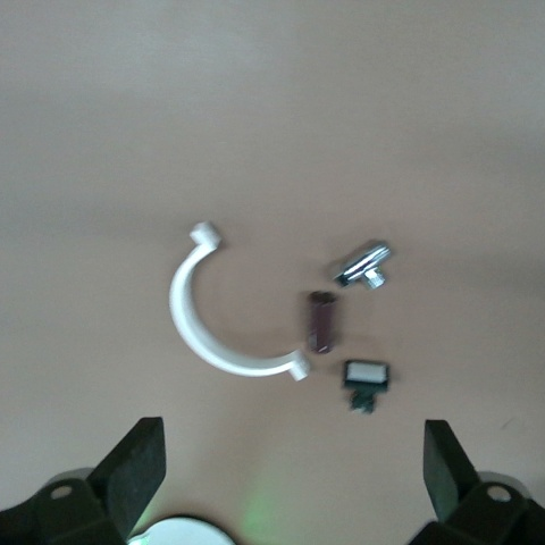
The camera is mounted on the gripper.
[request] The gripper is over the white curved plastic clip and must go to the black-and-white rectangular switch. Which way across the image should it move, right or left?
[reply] Right
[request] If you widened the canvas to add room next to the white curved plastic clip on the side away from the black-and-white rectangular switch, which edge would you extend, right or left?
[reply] Left
